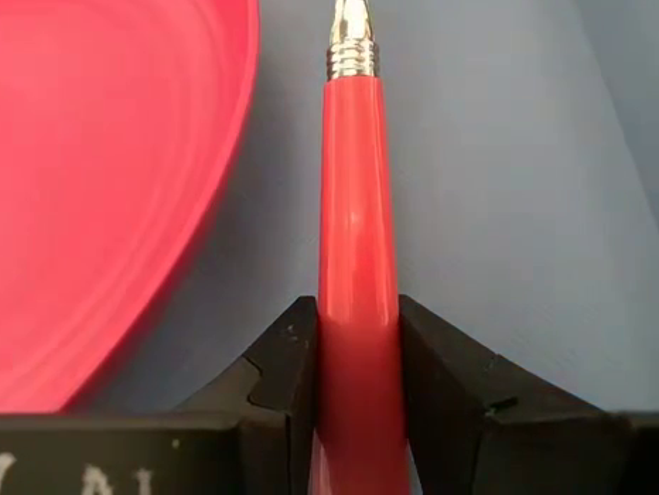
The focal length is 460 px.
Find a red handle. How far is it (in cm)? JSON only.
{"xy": [361, 412], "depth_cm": 8.6}
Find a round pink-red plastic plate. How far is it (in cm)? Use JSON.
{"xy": [3, 269], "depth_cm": 12.3}
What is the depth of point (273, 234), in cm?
11.5
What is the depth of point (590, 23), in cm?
12.5
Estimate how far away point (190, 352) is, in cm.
10.6
